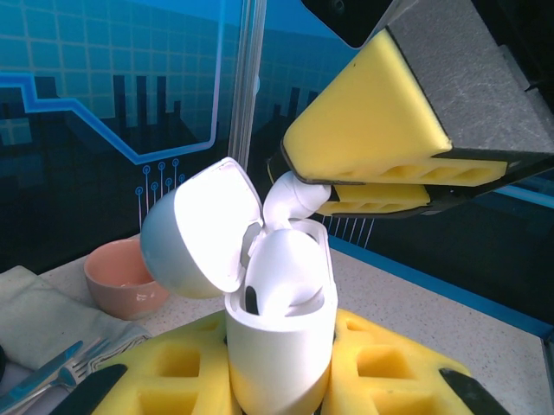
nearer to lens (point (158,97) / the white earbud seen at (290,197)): The white earbud seen at (290,197)
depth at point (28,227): 49 centimeters
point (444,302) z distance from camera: 61 centimeters
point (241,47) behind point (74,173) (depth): 21 centimeters
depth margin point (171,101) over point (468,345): 12 centimeters
